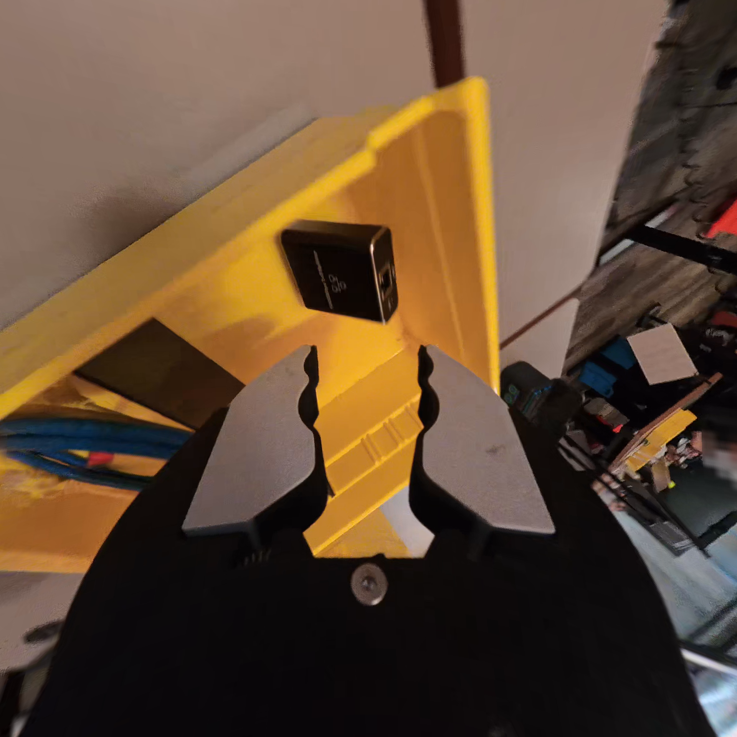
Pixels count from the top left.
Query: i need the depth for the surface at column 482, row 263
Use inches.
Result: 5.0
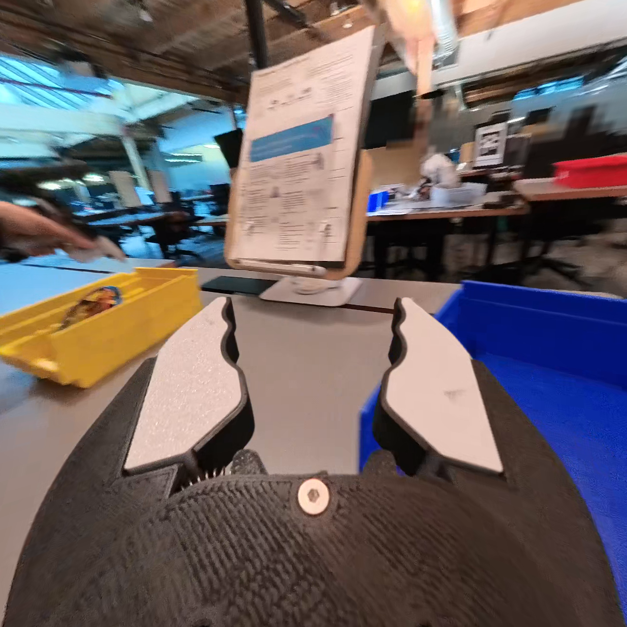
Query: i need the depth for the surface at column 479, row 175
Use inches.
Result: 108.1
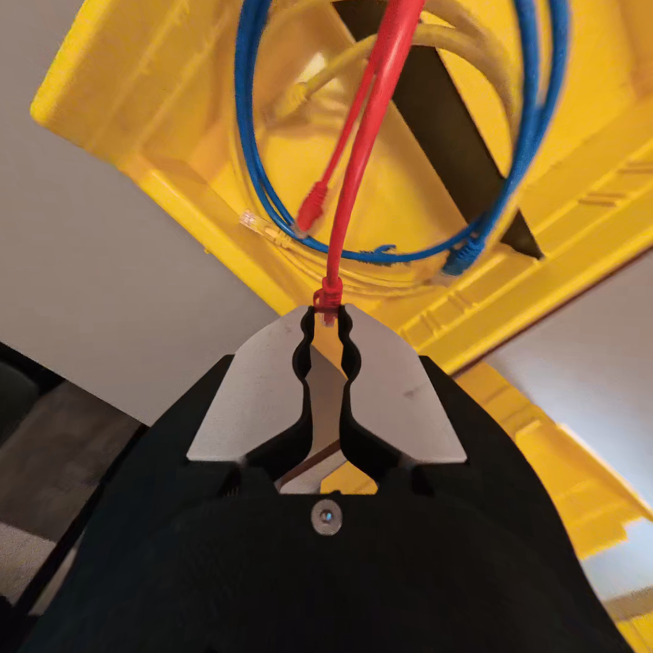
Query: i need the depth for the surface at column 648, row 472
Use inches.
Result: 15.3
